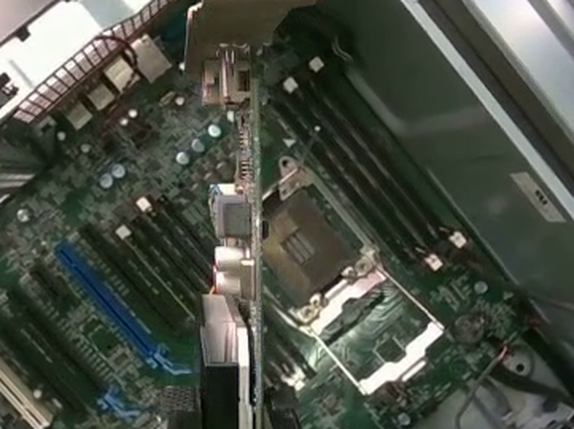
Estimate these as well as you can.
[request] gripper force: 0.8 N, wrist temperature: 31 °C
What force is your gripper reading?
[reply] 0.8 N
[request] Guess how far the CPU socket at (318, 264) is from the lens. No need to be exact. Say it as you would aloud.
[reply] Four hundred nine millimetres
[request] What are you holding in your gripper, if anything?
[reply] I'm holding a thin circuit board, seen edge-on.
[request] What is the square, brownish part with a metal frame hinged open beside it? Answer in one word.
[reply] Socket
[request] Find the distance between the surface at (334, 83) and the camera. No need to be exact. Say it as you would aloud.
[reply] Four hundred three millimetres
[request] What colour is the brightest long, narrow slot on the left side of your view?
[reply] The slot is blue.
